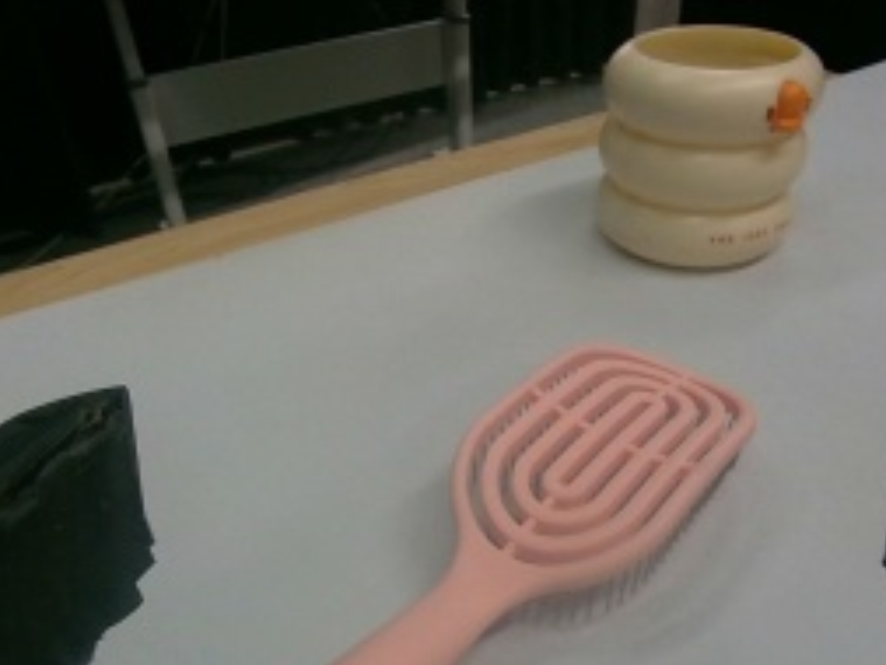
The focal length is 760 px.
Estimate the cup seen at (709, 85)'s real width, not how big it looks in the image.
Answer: Roughly 9.5 cm.
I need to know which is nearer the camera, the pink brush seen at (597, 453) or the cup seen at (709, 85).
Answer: The pink brush is closest.
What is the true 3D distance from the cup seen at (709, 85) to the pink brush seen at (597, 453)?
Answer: They're about 19.0 cm apart.
